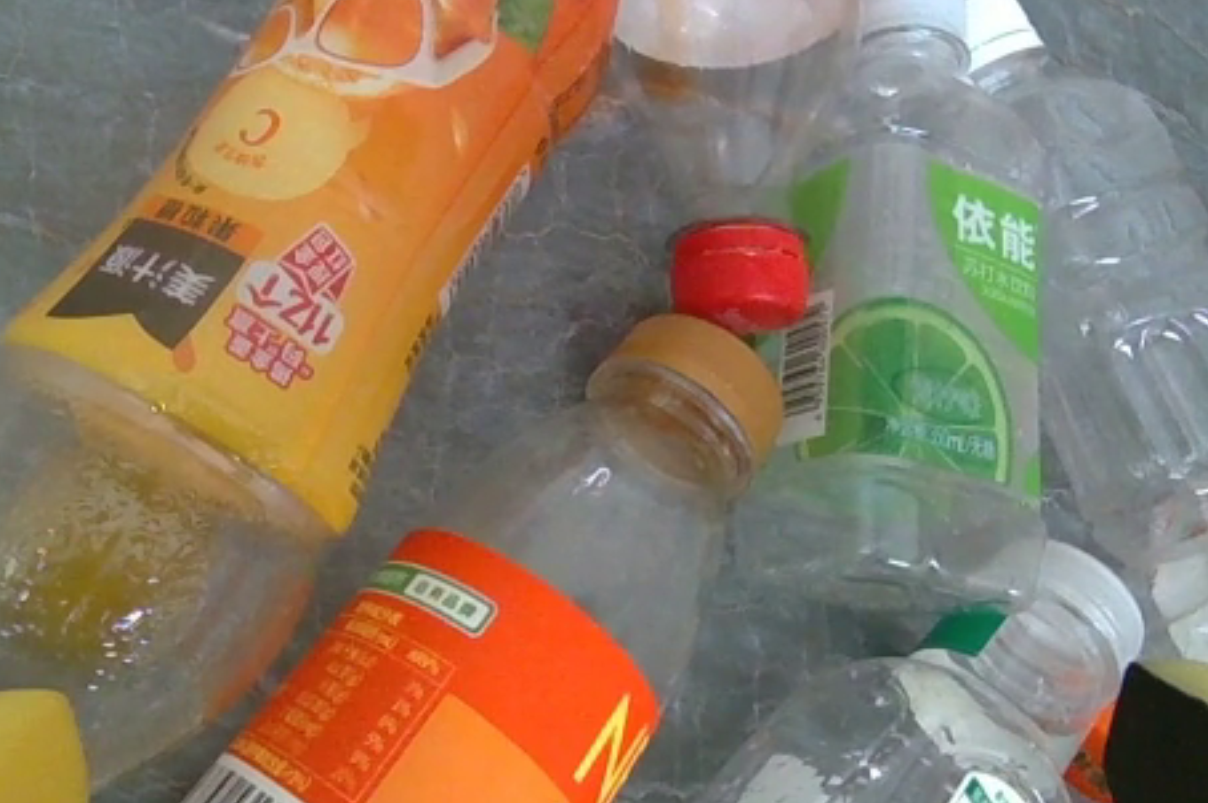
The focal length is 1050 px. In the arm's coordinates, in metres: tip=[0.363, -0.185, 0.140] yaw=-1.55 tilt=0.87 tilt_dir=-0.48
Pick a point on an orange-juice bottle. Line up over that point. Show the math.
Orange-juice bottle: pixel (107, 522)
Going straight down, the gripper lands at: (345, 686)
Offset right in the picture ≈ -0.037 m
Offset up in the picture ≈ 0.023 m
Picture right, in the arm's axes = (cos(yaw), sin(yaw)) = (cos(-1.55), sin(-1.55)) = (0.021, -1.000)
Picture up, in the arm's axes = (-sin(yaw), cos(yaw)) = (1.000, 0.021)
Move = offset right * picture right + offset up * picture up = -0.037 * (0.021, -1.000) + 0.023 * (1.000, 0.021) = (0.022, 0.037) m
Goal = tip + move = (0.363, -0.185) + (0.022, 0.037) = (0.385, -0.148) m
Distance to move = sqrt(0.022^2 + 0.037^2) = 0.043 m
Lined up already (within 0.02 m)? 0.043 >= 0.02, so no
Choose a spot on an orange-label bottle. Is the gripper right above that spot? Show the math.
Orange-label bottle: pixel (262, 296)
Going straight down, the gripper lands at: (345, 686)
Offset right in the picture ≈ -0.020 m
Offset up in the picture ≈ 0.056 m
Picture right, in the arm's axes = (cos(yaw), sin(yaw)) = (cos(-1.55), sin(-1.55)) = (0.021, -1.000)
Picture up, in the arm's axes = (-sin(yaw), cos(yaw)) = (1.000, 0.021)
Move = offset right * picture right + offset up * picture up = -0.020 * (0.021, -1.000) + 0.056 * (1.000, 0.021) = (0.056, 0.021) m
Goal = tip + move = (0.363, -0.185) + (0.056, 0.021) = (0.419, -0.164) m
Distance to move = sqrt(0.056^2 + 0.021^2) = 0.060 m
Lined up (within 0.02 m)? 0.060 >= 0.02, so no
